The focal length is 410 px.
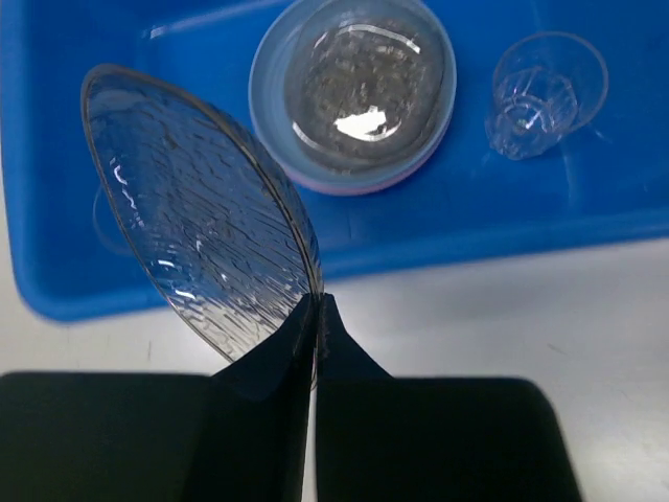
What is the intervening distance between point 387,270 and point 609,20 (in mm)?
261

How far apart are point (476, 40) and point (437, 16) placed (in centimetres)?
4.8

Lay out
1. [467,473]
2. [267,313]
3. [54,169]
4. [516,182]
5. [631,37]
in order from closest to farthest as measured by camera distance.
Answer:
1. [467,473]
2. [267,313]
3. [631,37]
4. [54,169]
5. [516,182]

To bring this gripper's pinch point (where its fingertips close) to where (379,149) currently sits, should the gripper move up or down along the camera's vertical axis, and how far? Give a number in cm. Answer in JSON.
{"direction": "up", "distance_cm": 11.8}

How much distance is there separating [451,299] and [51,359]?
45.4 cm

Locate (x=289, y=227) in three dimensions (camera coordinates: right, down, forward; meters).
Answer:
(-0.016, -0.010, 0.148)

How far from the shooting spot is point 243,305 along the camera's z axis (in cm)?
17.1

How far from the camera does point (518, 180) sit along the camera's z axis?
0.40m

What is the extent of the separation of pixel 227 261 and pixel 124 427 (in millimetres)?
139

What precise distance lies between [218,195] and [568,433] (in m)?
0.38

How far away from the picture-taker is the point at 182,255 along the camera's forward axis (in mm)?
176

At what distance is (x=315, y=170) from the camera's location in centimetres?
40.0

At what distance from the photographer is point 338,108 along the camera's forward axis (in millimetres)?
407

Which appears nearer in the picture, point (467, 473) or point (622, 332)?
point (467, 473)

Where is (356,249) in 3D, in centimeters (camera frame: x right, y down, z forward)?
(1.5, -0.4, 28.0)

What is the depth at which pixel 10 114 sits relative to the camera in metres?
0.34

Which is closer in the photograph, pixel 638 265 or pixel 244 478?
pixel 244 478

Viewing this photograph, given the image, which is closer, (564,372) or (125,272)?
(564,372)

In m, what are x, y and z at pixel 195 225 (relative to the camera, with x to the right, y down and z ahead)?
(-0.057, -0.012, 0.167)

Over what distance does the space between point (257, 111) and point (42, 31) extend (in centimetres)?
19.9

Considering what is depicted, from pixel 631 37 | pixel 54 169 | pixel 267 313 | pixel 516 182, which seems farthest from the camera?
pixel 516 182

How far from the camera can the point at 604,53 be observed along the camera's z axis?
1.043ft

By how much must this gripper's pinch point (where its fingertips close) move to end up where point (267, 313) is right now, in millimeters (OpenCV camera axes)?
(-21, 7, 17)

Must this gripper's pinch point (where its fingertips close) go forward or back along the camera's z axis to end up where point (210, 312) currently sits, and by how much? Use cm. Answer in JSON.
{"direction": "forward", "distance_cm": 2.9}

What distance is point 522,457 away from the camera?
0.03m

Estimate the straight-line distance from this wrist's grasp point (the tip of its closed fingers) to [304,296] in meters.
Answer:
0.01

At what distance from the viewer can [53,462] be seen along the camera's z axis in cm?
3.0
